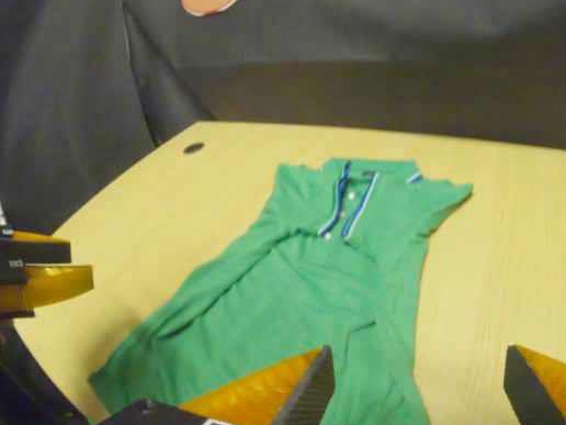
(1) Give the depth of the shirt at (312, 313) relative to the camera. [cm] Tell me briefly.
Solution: Close to 35.1 cm.
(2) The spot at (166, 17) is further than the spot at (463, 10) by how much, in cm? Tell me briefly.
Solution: by 39.3 cm
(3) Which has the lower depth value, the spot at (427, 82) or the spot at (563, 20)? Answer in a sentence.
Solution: That would be the spot at (563, 20).
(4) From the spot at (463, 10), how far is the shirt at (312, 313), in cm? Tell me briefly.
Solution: 52.9 cm or so.
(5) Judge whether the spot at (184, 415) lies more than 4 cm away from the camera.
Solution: Yes
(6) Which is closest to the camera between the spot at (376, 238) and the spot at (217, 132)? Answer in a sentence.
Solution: That's the spot at (376, 238).
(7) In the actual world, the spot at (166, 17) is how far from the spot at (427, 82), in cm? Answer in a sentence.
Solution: They're about 75.0 cm apart.
